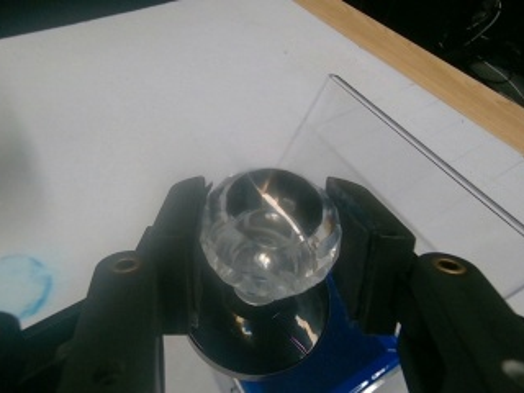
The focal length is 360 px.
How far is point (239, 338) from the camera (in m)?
0.096
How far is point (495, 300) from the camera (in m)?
0.060
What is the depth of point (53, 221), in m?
0.241
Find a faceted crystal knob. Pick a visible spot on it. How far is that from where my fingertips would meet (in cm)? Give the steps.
Where the fingertips would meet: pixel (264, 217), depth: about 11.2 cm
Faceted crystal knob: pixel (272, 264), depth: about 8.0 cm
Forward = object depth - fingertip depth = 8.0 - 11.2 = -3.2 cm
Right of the fingertips: about -0.1 cm
Down from the fingertips: about 0.9 cm
Straight-line distance = sqrt(forward^2 + right^2 + down^2) = sqrt((-3.2)^2 + (-0.1)^2 + 0.9^2) = 3.3 cm
